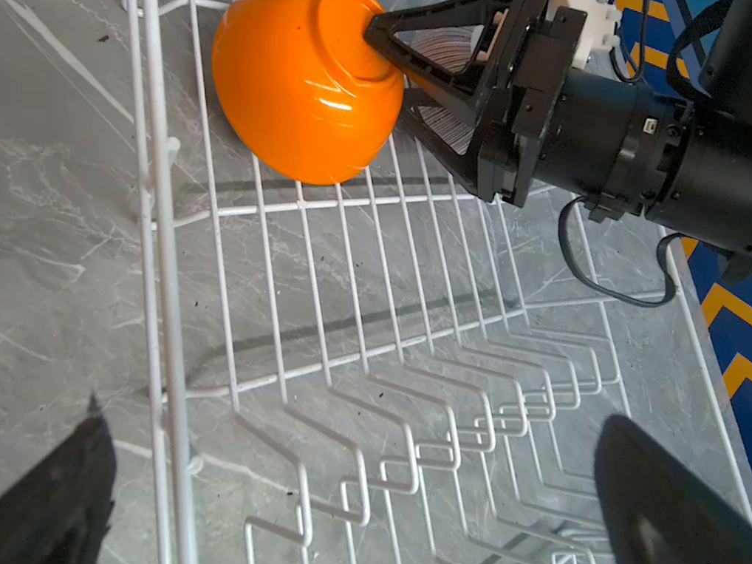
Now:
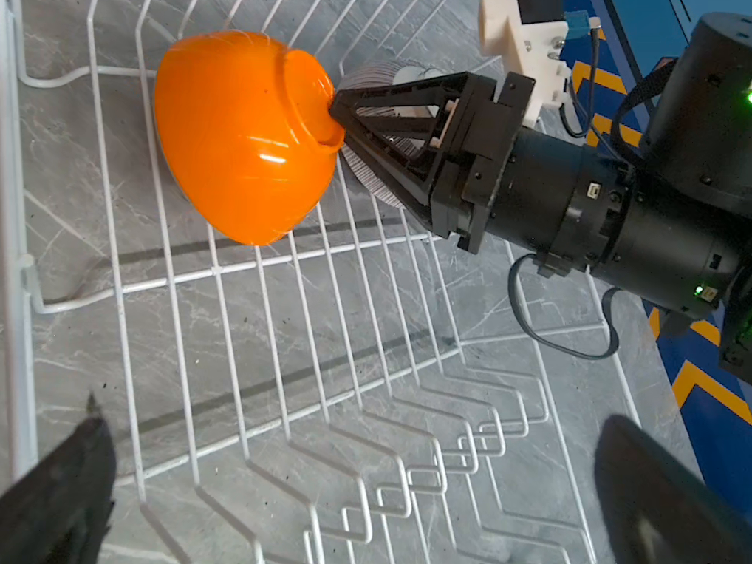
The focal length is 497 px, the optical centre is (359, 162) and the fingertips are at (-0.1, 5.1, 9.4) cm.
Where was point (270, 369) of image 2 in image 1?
[347, 308]
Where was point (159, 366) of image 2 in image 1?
[244, 292]
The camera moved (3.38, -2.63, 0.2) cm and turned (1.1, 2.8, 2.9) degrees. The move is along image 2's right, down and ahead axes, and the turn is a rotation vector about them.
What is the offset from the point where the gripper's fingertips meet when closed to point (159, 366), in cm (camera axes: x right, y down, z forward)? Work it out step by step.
Match in image 1: (244, 292)
Lens distortion: small
Without the rotation = (244, 292) rotated by (-1.1, -2.8, -2.9) degrees = (225, 310)
Parallax in x = 225 - 159 = 66 px
Pixels from centre = 225 - 359 = -134 px
Depth = (focal length * move right - pixels from centre * move ahead) / parallax = (497 * 3.38 - (-134) * 0.2) / 66 = (1679.86 - (-26.8)) / 66 = 1706.66 / 66 = 25.9 cm
Right of the camera: about -10.4 cm
Down from the camera: about 9.9 cm
From the fingertips = (right, down, depth) - fingertips = (-10.4, 9.9, 25.9) - (-0.1, 5.1, 9.4) = (-10.3, 4.8, 16.5) cm
Between the fingers? no
